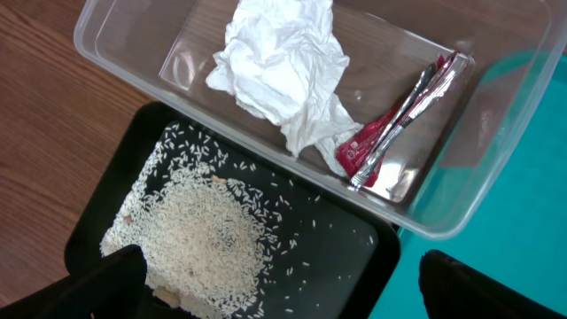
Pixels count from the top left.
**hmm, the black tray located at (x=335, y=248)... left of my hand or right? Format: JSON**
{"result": "right"}

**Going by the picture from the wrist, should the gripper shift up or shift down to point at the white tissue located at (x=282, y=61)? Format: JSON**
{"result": "up"}

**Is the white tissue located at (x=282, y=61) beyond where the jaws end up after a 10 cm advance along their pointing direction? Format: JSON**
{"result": true}

